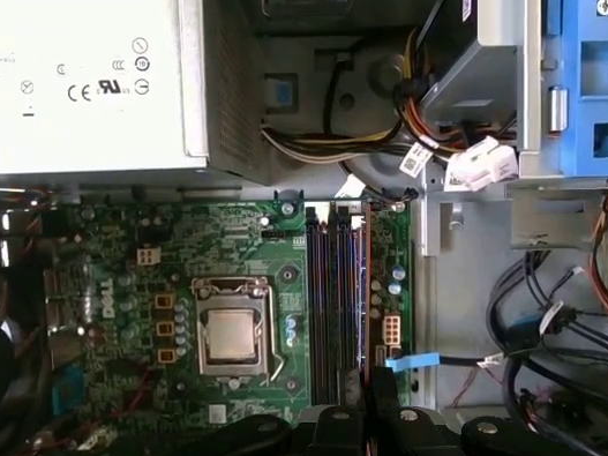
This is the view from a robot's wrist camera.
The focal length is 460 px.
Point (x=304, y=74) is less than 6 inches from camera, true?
No
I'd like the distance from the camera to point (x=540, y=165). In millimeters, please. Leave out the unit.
150
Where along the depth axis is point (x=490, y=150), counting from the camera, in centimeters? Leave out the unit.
17.9
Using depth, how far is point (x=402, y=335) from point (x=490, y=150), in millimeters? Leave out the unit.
158
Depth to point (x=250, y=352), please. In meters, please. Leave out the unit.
0.303
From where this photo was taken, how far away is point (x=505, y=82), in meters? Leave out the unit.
0.195
